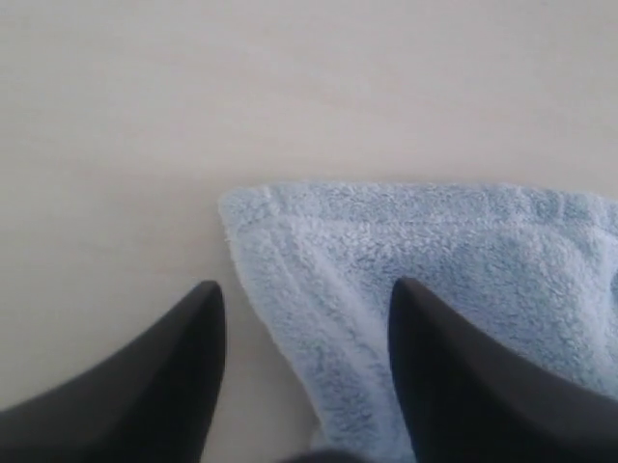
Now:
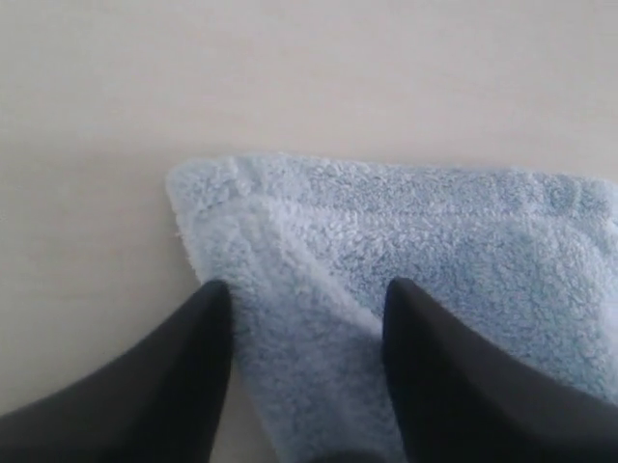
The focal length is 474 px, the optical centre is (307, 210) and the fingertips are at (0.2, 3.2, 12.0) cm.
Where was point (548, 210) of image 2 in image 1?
[535, 219]
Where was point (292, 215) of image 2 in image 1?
[313, 228]
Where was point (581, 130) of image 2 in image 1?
[577, 148]
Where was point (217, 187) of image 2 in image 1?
[255, 208]
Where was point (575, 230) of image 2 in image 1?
[560, 235]
